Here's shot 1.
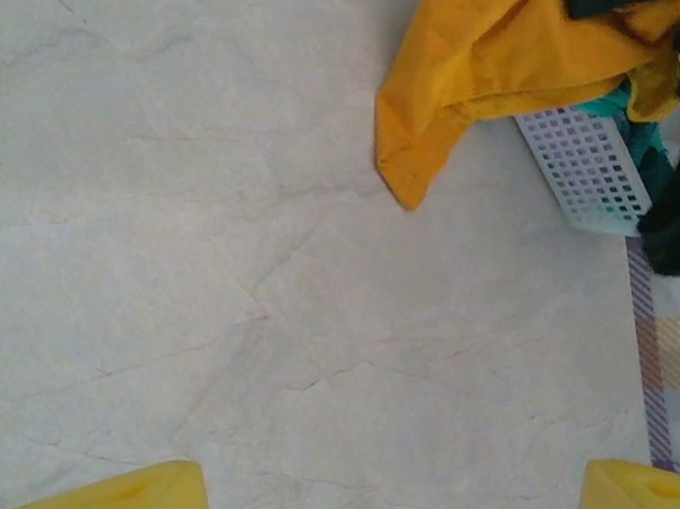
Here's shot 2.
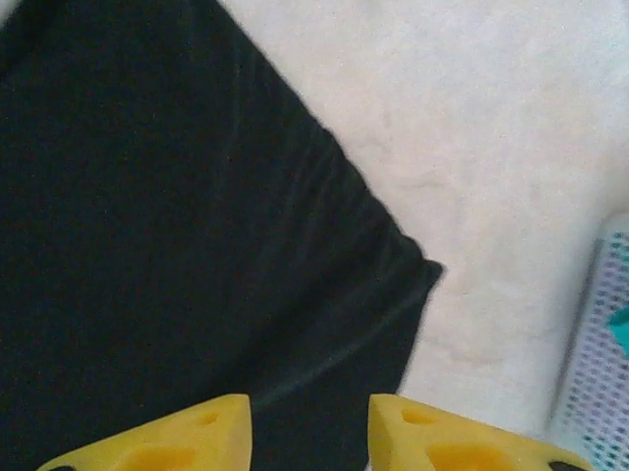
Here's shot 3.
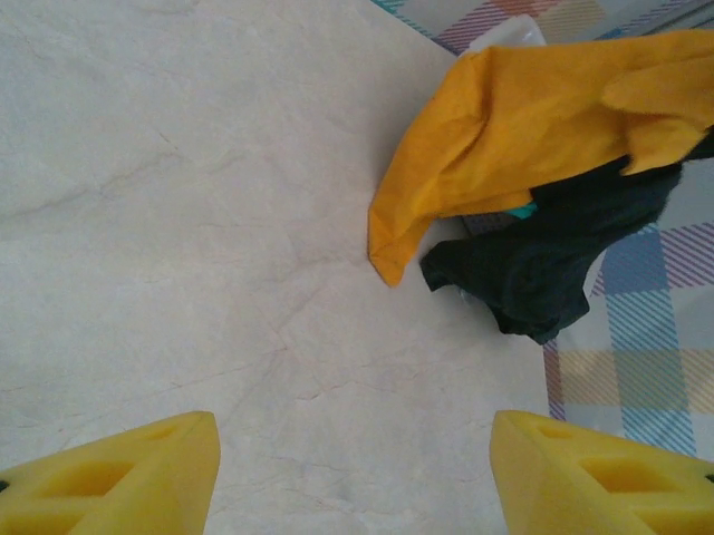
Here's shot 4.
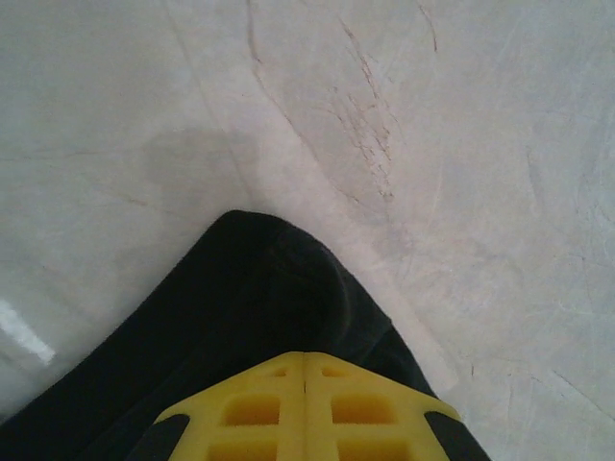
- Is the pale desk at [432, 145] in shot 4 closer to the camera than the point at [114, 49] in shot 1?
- yes
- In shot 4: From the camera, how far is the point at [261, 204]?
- around 4.5 in
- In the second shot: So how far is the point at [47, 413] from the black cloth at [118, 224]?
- around 3.2 in
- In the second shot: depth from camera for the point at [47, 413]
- around 7.0 in
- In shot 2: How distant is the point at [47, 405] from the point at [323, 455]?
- around 6.2 in
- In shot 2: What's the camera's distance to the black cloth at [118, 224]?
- around 7.2 in
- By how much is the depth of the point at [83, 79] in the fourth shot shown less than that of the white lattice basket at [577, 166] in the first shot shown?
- 17.4 in
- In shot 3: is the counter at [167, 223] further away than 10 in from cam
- yes
